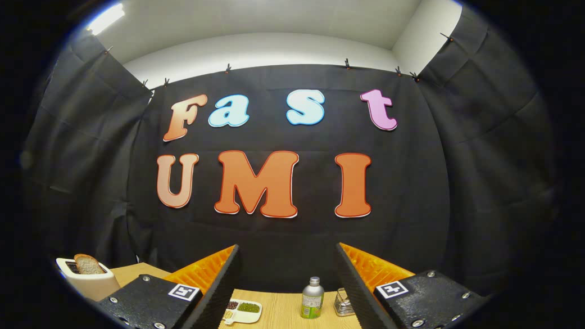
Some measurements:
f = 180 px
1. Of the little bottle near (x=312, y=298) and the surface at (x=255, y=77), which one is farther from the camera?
The surface at (x=255, y=77), it's more distant.
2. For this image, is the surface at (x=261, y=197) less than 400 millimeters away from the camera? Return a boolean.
False
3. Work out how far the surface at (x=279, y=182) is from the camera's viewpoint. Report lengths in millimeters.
It's 798 millimeters away.
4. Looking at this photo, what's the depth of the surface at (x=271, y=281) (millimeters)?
644 millimeters, roughly.
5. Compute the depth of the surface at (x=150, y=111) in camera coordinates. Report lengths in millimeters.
That's 1093 millimeters.
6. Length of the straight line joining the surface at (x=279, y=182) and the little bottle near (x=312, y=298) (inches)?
21.7 inches or so.
